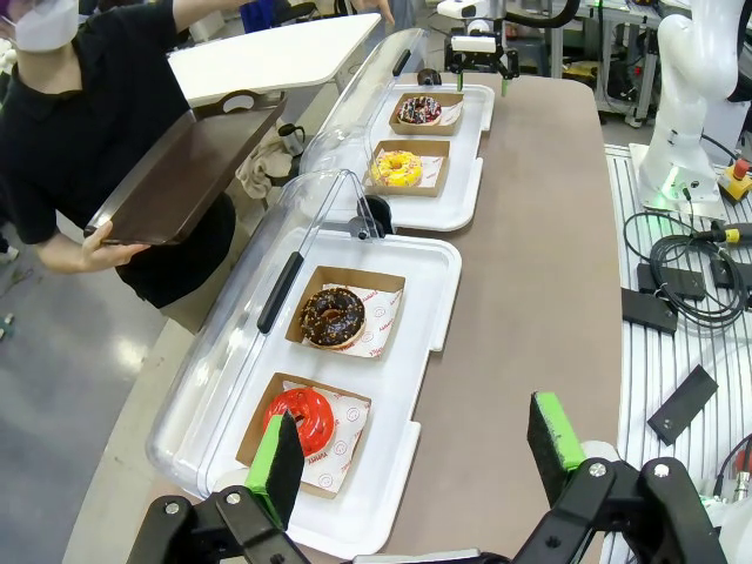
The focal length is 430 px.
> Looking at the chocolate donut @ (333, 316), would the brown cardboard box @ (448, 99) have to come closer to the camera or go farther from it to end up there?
Closer.
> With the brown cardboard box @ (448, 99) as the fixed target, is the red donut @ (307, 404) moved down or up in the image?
Up.
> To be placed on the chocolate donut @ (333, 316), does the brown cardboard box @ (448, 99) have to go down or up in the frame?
Down.
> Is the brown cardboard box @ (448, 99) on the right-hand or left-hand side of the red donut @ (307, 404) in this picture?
Right.
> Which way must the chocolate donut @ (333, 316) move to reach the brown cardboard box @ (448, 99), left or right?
Right.
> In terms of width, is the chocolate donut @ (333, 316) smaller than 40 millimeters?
No.
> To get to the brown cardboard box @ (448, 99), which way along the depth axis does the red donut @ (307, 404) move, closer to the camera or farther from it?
Farther.
